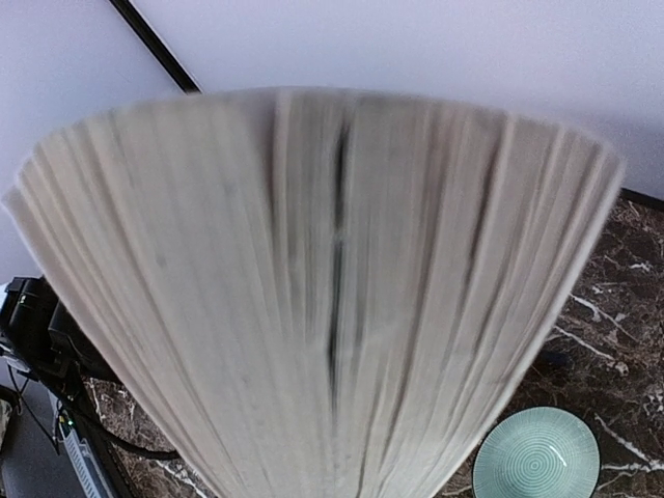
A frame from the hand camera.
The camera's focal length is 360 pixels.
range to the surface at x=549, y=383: 29.2 centimeters
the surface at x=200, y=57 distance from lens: 73.0 centimeters
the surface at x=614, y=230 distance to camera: 33.3 centimeters
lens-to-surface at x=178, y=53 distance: 76.2 centimeters
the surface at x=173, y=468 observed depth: 40.9 centimeters
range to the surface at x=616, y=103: 28.5 centimeters
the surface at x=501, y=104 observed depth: 40.4 centimeters
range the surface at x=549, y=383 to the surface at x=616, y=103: 32.1 centimeters
